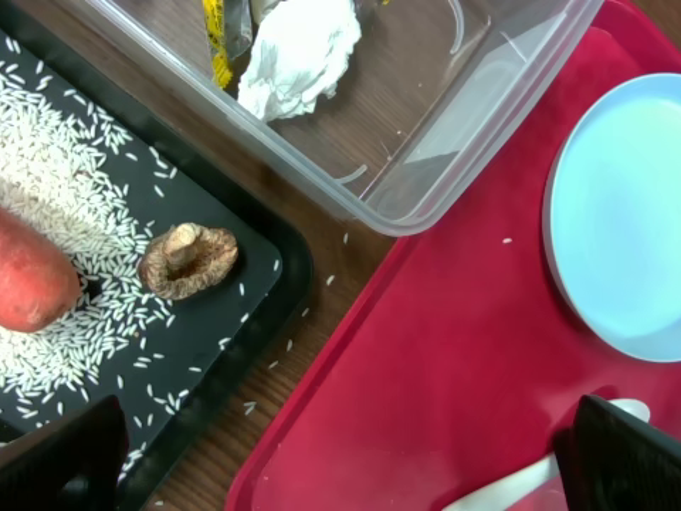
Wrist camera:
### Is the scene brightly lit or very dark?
Brightly lit

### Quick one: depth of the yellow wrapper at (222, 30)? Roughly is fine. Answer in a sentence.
The distance between the camera and the yellow wrapper at (222, 30) comes out to 0.20 m.

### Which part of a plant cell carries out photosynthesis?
The chloroplast

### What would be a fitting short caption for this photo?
Rice and a mushroom beside a red tray

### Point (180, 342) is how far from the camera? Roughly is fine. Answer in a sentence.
The picture puts point (180, 342) at a depth of 0.24 m.

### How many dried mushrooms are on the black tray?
There is one dried mushroom on the black tray.

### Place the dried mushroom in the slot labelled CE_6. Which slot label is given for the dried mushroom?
The dried mushroom goes in the slot labelled CE_6.

